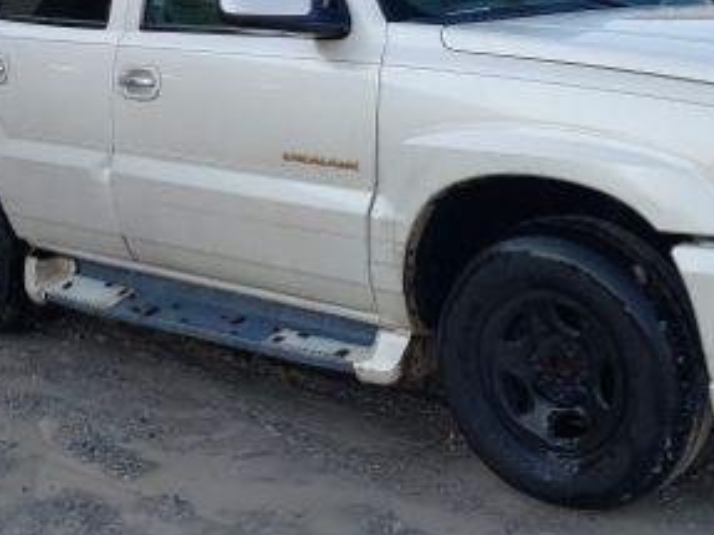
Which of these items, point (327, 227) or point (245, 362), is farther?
point (245, 362)

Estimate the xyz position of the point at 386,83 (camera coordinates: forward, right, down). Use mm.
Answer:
(3898, 89, -542)

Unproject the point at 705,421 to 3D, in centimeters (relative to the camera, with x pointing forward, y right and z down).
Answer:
(354, 94, 42)

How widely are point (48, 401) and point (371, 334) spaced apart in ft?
4.69

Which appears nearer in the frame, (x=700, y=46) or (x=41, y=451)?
(x=700, y=46)

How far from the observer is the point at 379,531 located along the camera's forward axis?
12.4 ft

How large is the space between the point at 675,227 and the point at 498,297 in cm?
63

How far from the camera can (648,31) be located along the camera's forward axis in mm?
3698

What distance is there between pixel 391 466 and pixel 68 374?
1660mm

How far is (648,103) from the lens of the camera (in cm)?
335

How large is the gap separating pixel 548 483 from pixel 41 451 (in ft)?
5.78

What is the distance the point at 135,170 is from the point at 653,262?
2004mm

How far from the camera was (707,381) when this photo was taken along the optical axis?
3448 millimetres

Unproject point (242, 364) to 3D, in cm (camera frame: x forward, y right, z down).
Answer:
(535, -45, 39)

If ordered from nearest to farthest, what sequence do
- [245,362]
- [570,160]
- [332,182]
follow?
[570,160], [332,182], [245,362]

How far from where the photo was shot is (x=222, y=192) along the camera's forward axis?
14.4ft

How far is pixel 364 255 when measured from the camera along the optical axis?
13.3ft

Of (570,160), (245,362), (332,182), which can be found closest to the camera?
(570,160)

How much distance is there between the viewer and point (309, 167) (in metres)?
4.14

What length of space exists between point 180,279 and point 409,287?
115cm

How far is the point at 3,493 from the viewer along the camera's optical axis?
4.17 metres

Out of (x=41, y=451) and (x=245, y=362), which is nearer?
(x=41, y=451)

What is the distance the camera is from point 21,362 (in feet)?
18.1
